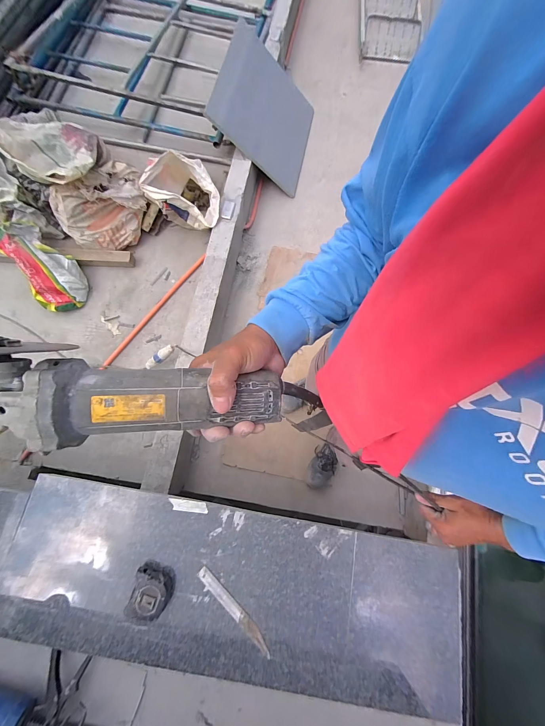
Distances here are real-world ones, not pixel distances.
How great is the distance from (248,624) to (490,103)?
880mm

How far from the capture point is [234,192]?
1504 mm

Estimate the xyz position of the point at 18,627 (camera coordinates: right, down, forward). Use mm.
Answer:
(-560, 584, 620)

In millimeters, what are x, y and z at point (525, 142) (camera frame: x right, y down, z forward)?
(96, -84, 107)

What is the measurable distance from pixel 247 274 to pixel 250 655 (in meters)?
1.476

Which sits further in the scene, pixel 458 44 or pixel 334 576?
pixel 334 576

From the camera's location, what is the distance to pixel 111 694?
607mm

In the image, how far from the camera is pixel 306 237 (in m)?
1.635

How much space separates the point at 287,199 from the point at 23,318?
1.610 m

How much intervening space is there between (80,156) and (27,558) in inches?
64.78

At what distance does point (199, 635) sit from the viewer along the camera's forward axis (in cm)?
62.7

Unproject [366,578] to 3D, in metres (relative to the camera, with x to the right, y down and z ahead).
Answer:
(0.222, 0.509, 0.661)

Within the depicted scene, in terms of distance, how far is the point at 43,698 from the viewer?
585 mm

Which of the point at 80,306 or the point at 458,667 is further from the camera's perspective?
the point at 80,306

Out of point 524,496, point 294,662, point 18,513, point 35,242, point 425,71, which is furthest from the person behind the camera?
point 35,242

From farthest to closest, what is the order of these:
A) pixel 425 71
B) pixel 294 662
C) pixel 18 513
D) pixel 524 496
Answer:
pixel 18 513, pixel 294 662, pixel 524 496, pixel 425 71

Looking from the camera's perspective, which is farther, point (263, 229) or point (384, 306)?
point (263, 229)

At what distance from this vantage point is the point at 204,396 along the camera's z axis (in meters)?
0.251

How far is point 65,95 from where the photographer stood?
1.781 m

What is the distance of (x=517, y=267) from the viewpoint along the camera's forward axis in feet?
0.393

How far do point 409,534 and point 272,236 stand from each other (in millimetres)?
1651

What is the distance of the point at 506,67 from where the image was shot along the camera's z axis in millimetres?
120

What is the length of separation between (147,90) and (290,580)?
2809 millimetres
